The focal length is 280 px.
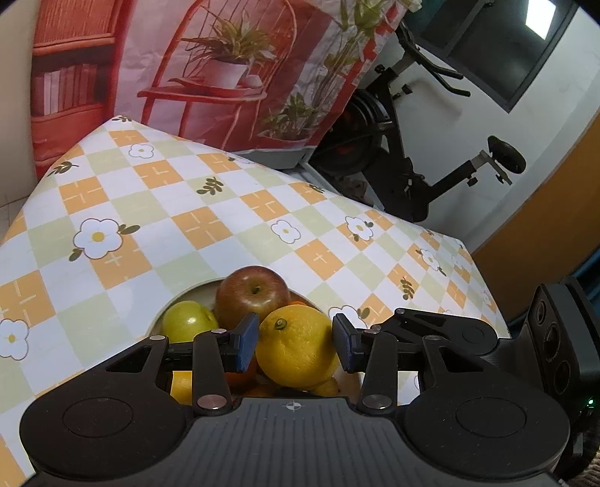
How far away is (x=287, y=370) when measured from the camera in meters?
0.147

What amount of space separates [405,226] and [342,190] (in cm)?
100.1

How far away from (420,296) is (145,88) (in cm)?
75.0

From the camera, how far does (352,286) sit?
369 mm

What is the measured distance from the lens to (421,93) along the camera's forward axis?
1258 mm

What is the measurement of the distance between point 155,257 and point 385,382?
0.256m

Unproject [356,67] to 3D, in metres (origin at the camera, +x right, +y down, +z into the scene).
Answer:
(0.269, -0.808, 0.998)

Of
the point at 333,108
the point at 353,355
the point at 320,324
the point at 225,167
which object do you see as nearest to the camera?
the point at 353,355

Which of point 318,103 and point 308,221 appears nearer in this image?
point 308,221

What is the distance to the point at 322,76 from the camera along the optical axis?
94.1 cm

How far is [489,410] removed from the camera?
4.8 cm

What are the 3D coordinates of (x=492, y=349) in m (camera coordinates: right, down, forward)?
(0.137, 0.066, 0.150)

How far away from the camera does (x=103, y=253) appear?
0.759 ft

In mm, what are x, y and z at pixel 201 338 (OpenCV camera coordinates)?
(-34, 31, 96)

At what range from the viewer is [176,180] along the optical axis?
344mm

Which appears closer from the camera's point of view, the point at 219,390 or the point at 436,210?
the point at 219,390

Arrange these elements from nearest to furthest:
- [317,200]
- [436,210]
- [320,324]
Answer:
1. [320,324]
2. [317,200]
3. [436,210]

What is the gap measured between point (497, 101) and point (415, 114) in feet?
1.660

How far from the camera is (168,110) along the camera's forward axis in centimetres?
64.0

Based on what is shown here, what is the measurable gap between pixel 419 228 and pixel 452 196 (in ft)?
3.268

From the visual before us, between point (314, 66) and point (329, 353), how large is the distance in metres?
1.038

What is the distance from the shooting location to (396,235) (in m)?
0.519

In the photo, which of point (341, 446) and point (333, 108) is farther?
point (333, 108)
